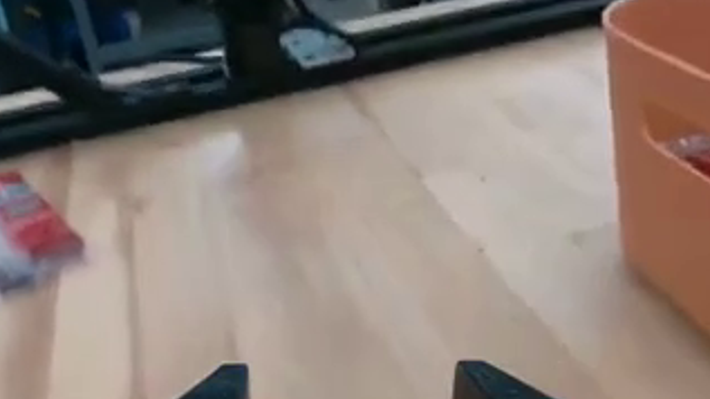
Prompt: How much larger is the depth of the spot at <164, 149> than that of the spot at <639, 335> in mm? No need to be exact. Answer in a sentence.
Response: From the camera, the spot at <164, 149> is more distant than the spot at <639, 335> by 243 mm.

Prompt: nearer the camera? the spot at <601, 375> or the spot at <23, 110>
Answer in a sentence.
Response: The nearer to the camera, of the spot at <601, 375> and the spot at <23, 110>, is the spot at <601, 375>.

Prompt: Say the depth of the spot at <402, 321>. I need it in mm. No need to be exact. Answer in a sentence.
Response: From the lens, the spot at <402, 321> is about 349 mm away.

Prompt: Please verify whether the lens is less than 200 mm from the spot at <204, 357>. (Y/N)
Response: N

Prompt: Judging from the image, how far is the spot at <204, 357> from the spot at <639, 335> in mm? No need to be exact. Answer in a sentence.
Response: The distance from the spot at <204, 357> to the spot at <639, 335> is 196 mm.

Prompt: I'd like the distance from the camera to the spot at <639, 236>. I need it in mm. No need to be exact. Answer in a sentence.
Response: Relative to the camera, the spot at <639, 236> sits at a depth of 345 mm.

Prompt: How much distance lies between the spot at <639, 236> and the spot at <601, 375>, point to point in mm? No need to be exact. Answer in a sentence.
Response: The 3D distance between the spot at <639, 236> and the spot at <601, 375> comes to 73 mm.

